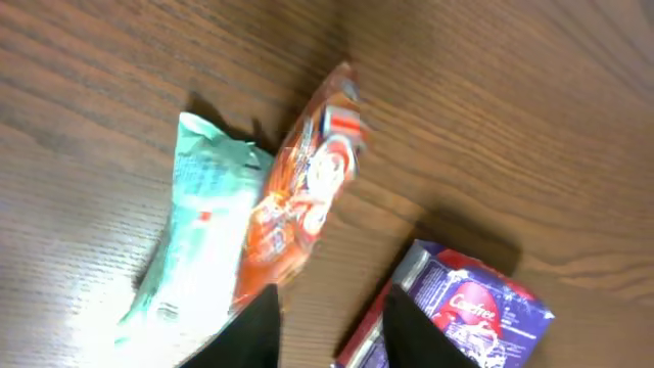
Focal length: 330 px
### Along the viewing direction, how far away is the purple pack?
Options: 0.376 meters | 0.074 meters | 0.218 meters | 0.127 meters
0.218 meters

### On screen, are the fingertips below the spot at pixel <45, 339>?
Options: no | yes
no

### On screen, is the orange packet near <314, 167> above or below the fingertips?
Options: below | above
above

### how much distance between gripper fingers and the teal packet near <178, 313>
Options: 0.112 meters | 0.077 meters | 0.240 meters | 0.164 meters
0.112 meters

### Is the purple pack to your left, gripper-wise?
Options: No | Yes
No

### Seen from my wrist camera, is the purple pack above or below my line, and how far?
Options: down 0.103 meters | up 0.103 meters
down 0.103 meters

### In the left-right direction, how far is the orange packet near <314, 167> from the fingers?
Left 0.005 meters.

